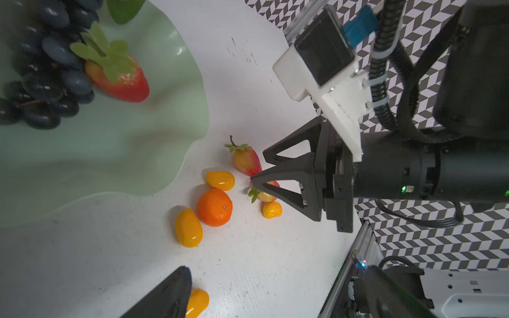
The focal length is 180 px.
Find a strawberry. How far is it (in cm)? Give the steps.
Position in the image: (246, 160)
Endpoints: (233, 160), (253, 149)
Apparent span = √((253 − 233)² + (160 − 149)²) = 23 px
Real span ≈ 3.4 cm
Depth = focal length × real span / apparent span = 180 × 3.4 / 23 = 26.6 cm
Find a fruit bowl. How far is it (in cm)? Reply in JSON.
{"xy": [119, 148], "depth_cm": 16.5}
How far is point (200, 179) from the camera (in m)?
0.227
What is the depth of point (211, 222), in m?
0.203
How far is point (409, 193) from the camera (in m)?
0.137
